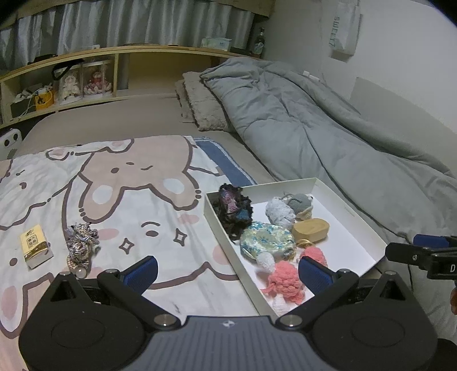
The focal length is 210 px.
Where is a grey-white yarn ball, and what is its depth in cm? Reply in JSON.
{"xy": [280, 211], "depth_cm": 41.2}
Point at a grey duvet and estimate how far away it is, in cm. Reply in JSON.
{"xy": [328, 128], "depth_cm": 63.5}
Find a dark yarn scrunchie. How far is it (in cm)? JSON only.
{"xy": [233, 206], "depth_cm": 38.1}
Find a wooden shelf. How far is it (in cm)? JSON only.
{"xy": [115, 72], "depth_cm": 80.6}
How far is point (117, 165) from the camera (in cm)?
49.8
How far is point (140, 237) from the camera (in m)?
0.354
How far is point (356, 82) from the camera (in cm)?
78.1
